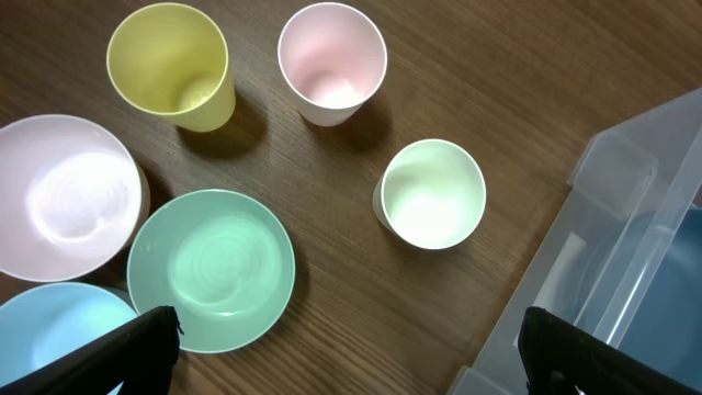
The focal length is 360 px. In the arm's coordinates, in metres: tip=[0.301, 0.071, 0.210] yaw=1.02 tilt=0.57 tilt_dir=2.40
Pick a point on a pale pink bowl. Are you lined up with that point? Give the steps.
Pale pink bowl: pixel (74, 187)
Where the gripper would land: (318, 261)
Offset right in the image ≈ -0.205 m
Offset up in the image ≈ 0.061 m
Image right, in the arm's axes = (cos(yaw), sin(yaw)) = (cos(1.02), sin(1.02)) = (0.523, 0.852)
Image up, in the arm's axes = (-sin(yaw), cos(yaw)) = (-0.852, 0.523)
Move = offset right × image right + offset up × image up = -0.205 × (0.523, 0.852) + 0.061 × (-0.852, 0.523) = (-0.159, -0.143) m
Target = tip + move = (0.301, 0.071) + (-0.159, -0.143) = (0.142, -0.072) m
Distance to move = √((-0.159)² + (-0.143)²) = 0.214 m
Lined up (within 0.02 m)? 0.214 ≥ 0.02, so no
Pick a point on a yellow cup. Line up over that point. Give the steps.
Yellow cup: pixel (167, 49)
Where the gripper would land: (318, 261)
Offset right in the image ≈ -0.121 m
Offset up in the image ≈ 0.164 m
Image right, in the arm's axes = (cos(yaw), sin(yaw)) = (cos(1.02), sin(1.02)) = (0.523, 0.852)
Image up, in the arm's axes = (-sin(yaw), cos(yaw)) = (-0.852, 0.523)
Move = offset right × image right + offset up × image up = -0.121 × (0.523, 0.852) + 0.164 × (-0.852, 0.523) = (-0.203, -0.017) m
Target = tip + move = (0.301, 0.071) + (-0.203, -0.017) = (0.098, 0.054) m
Distance to move = √((-0.203)² + (-0.017)²) = 0.204 m
Lined up before the move (within 0.02 m)? 0.204 ≥ 0.02, so no
